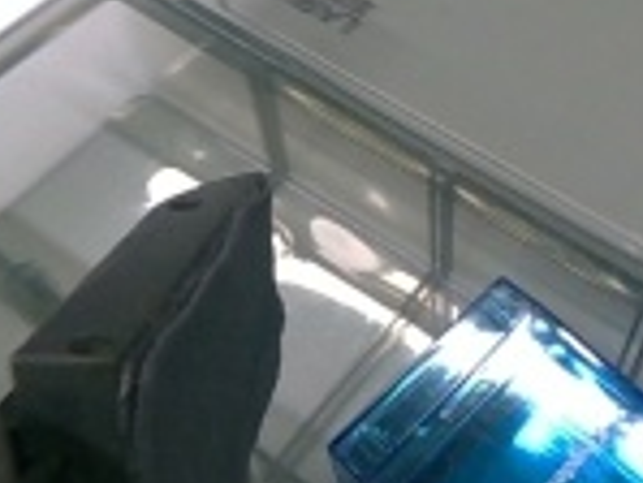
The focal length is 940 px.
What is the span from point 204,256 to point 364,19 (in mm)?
185

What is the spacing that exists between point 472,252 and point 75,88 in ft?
0.397

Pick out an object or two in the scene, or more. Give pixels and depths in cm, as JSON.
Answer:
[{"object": "small blue translucent case", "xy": [520, 480], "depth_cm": 17.1}]

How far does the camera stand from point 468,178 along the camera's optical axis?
7.25 inches

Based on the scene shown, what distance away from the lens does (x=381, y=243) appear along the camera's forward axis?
223mm

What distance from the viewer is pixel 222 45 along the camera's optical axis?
0.705 ft

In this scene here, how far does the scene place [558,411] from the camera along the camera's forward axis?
0.176 m

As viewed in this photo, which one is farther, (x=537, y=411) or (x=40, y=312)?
(x=40, y=312)

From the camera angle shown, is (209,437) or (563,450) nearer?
(209,437)

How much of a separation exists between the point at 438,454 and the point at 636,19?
0.473 feet

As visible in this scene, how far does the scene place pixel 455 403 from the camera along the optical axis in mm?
181

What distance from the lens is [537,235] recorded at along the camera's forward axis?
18.1cm

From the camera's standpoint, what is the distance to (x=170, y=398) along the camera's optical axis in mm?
74

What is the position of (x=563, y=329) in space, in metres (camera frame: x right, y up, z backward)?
(0.048, -0.018, -0.184)

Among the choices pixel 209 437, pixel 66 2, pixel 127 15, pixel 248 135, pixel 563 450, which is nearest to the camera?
pixel 209 437

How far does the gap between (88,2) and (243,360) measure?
0.514 ft

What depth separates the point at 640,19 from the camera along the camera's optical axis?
252 millimetres

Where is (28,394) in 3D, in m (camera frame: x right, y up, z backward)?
(-0.020, -0.010, -0.071)
